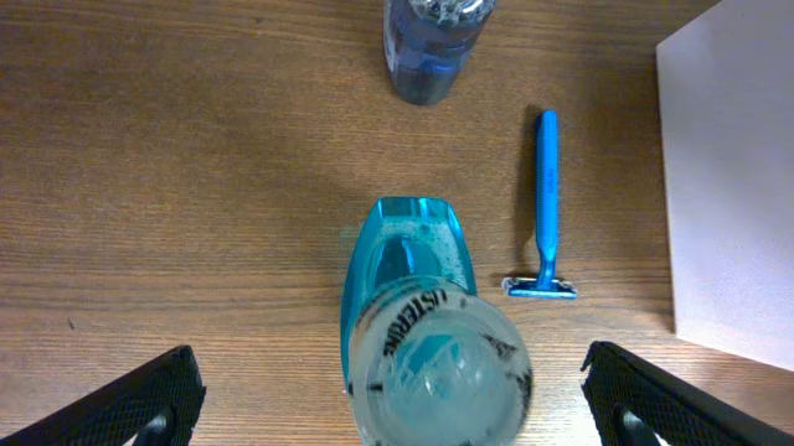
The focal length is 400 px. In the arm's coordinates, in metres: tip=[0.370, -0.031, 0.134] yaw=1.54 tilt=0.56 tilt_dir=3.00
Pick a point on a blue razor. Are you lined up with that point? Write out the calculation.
Blue razor: pixel (545, 205)
Where the gripper would land: (394, 365)
Gap right in the picture ≈ 0.096 m
Gap up in the picture ≈ 0.059 m
Picture right, in the arm's axes = (cos(yaw), sin(yaw)) = (cos(1.54), sin(1.54)) = (0.031, 1.000)
Picture up, in the arm's axes = (-sin(yaw), cos(yaw)) = (-1.000, 0.031)
Move = gap right * picture right + gap up * picture up = 0.096 * (0.031, 1.000) + 0.059 * (-1.000, 0.031) = (-0.056, 0.098) m
Goal = tip + move = (0.370, -0.031) + (-0.056, 0.098) = (0.314, 0.067) m
Distance to move = sqrt((-0.056)^2 + 0.098^2) = 0.113 m
Lined up (within 0.02 m)? 0.113 >= 0.02, so no
